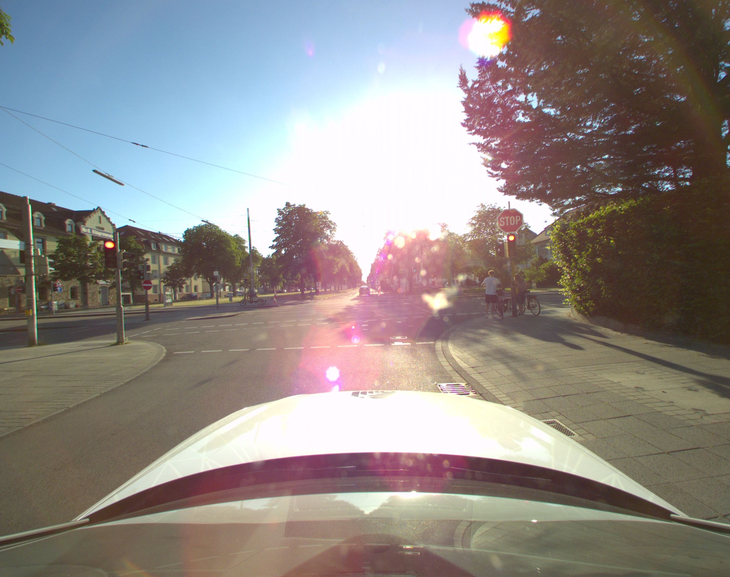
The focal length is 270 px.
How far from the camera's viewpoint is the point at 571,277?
8.52m

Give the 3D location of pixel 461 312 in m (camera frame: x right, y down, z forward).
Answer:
(4.38, 1.21, 13.09)

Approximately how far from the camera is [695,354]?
4.41 metres

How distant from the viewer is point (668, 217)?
5038 millimetres

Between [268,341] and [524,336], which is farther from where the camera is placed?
[268,341]

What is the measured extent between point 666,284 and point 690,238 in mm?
1034

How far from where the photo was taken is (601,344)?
5.44 m

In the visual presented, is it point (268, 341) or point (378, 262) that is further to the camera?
point (378, 262)

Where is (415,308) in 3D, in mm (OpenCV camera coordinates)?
(2613, 1233, 15844)

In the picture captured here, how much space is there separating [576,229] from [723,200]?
113 inches

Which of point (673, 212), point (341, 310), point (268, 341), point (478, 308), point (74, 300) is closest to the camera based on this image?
point (673, 212)

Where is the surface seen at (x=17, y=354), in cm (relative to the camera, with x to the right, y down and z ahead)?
(-931, 175, 722)

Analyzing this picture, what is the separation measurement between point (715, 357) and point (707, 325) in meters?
0.97

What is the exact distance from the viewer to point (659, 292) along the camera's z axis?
214 inches

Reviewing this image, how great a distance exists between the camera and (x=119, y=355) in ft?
21.7

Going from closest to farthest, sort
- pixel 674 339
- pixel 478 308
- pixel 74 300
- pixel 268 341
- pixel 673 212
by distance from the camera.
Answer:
pixel 673 212 → pixel 674 339 → pixel 268 341 → pixel 478 308 → pixel 74 300

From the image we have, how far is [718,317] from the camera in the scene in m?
4.62

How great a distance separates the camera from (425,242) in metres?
33.3

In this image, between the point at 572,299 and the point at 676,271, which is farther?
the point at 572,299

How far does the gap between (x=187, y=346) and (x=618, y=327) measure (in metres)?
11.4

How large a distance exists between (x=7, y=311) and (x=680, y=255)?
6011cm

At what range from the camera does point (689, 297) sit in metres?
4.99

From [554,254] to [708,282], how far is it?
4368 mm
